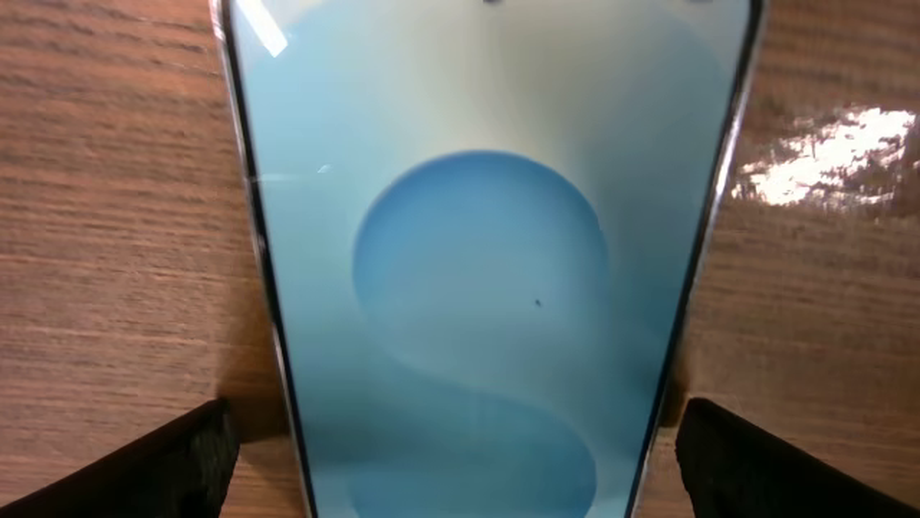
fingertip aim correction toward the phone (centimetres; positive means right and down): 0.5, -5.7
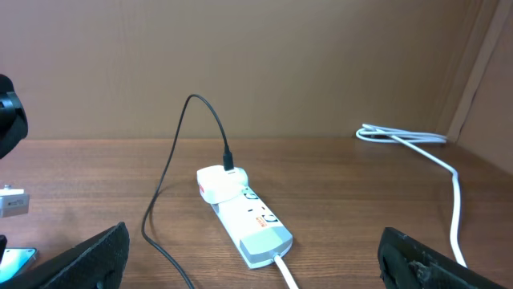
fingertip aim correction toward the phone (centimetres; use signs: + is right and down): -27.3, 17.5
